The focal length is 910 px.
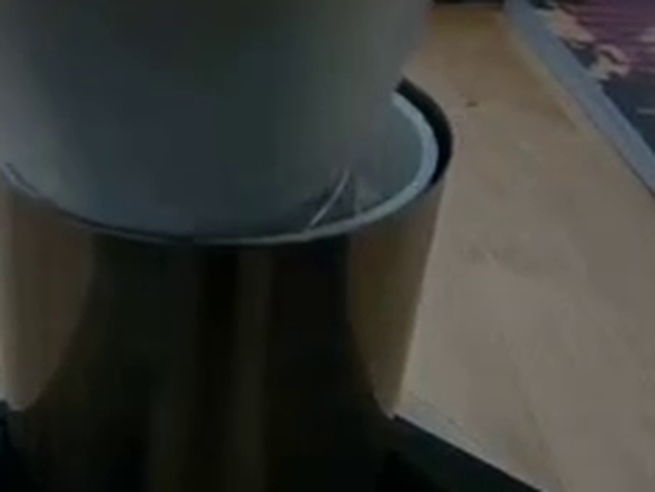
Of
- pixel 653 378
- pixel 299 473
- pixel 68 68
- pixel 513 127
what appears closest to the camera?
pixel 68 68

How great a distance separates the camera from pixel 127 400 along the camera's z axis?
71 millimetres

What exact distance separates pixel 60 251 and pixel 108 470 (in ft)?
0.069

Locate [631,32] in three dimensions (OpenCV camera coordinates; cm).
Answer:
(8.8, -6.4, 30.7)

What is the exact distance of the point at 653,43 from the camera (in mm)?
298

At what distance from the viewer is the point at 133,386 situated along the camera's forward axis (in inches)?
2.77

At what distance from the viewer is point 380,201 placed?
0.239 ft

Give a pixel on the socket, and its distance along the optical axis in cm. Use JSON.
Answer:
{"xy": [203, 484], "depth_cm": 7.5}

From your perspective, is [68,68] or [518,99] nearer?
[68,68]

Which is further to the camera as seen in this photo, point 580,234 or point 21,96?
point 580,234

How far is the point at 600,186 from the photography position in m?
0.240

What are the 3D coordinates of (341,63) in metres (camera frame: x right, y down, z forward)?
(0.001, -0.011, 0.059)

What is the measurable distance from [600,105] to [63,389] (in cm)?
21.9

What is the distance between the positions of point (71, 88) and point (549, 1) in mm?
294

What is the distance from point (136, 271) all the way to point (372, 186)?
2.0 centimetres

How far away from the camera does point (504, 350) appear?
0.601ft

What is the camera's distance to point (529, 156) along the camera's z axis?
251 mm

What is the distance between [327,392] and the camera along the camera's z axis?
74 millimetres
